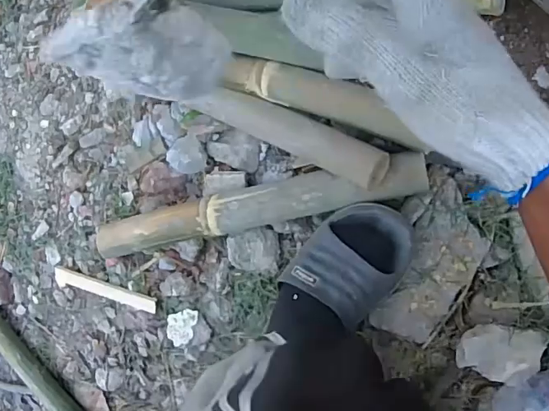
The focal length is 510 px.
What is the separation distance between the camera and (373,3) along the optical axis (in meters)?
0.280

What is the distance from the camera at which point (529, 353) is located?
50.7cm

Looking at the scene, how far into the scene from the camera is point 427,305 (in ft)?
1.748

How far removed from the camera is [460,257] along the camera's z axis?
1.731 feet

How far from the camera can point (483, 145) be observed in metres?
0.224

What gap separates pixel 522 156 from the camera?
0.719ft

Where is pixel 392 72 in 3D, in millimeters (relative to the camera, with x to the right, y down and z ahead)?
(51, -59, 213)

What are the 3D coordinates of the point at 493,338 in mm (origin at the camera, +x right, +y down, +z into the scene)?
(232, 137, 488)

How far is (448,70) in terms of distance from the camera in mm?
213

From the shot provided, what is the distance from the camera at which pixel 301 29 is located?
21.4 centimetres

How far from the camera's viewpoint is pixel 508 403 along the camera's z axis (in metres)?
0.516

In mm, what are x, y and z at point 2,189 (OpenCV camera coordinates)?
(-429, -35, 720)
